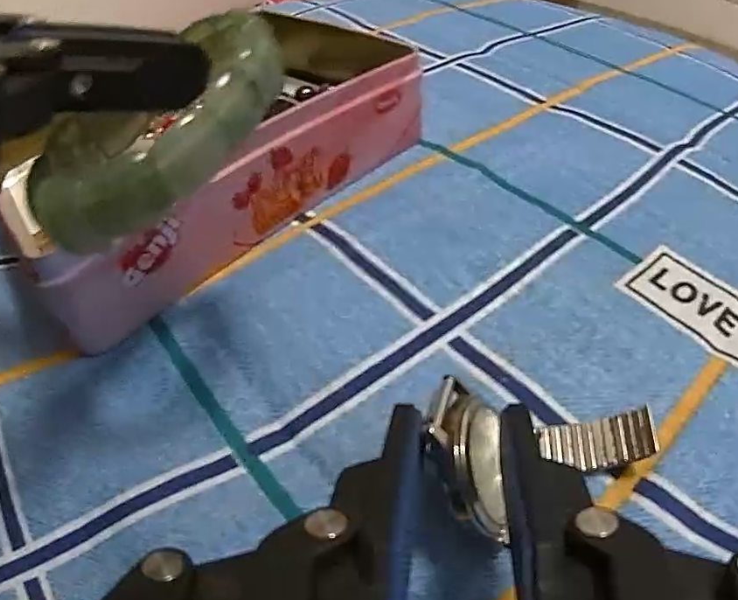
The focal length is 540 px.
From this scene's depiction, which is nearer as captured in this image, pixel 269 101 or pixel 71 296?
pixel 269 101

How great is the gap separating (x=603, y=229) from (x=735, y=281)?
0.060 metres

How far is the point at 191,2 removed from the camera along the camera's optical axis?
3.951 ft

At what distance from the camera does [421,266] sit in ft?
0.657

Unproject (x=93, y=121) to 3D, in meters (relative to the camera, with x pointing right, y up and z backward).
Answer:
(-0.067, 0.041, -0.111)

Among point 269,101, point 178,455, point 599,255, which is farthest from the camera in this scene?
point 599,255

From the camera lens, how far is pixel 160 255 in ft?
0.606

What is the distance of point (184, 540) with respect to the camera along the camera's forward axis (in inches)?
5.09

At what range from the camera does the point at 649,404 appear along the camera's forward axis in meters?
0.147

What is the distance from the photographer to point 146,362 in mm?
178

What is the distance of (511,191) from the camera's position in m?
0.227

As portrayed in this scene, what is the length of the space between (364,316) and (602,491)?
0.097 meters

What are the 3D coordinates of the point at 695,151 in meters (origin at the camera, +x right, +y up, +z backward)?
(0.166, 0.077, -0.232)

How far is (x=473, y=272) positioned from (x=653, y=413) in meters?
0.083

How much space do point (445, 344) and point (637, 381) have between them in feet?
0.210

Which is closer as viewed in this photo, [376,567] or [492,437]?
[376,567]

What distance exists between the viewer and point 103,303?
0.174 m

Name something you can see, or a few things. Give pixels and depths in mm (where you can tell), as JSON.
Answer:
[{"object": "bracelet", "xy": [164, 162]}, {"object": "silver watch", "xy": [473, 463], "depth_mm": 116}, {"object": "tin", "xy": [295, 162], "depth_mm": 212}, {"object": "round table", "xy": [383, 300], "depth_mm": 190}]
